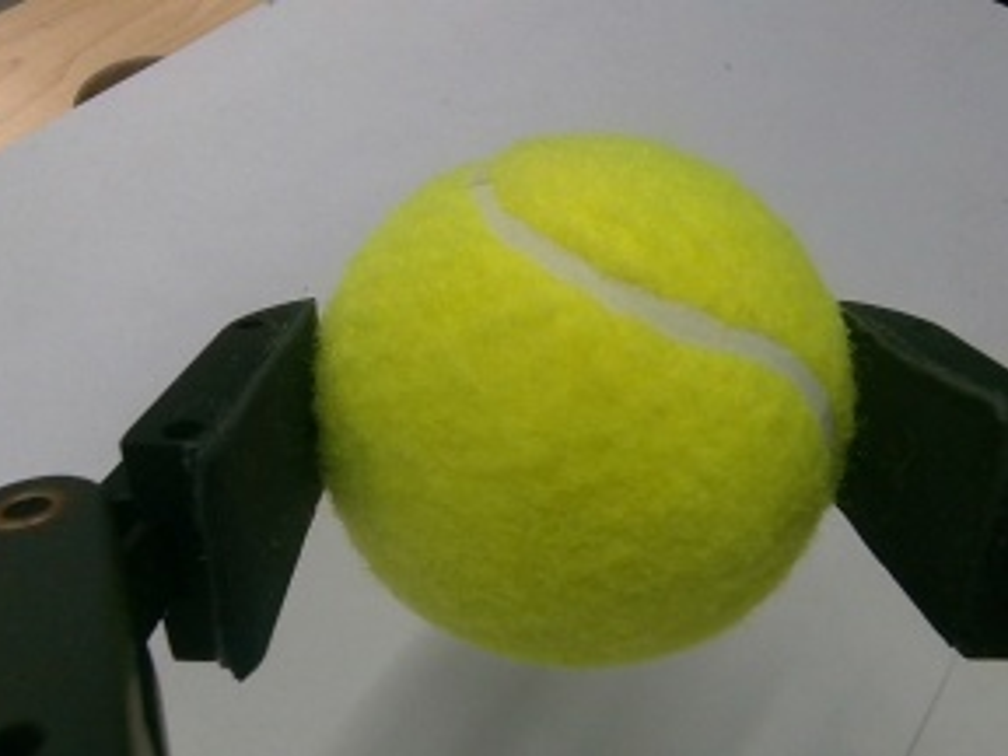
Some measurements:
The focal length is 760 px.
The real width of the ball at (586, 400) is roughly 5.5cm.
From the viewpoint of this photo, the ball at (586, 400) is 6.3cm away.
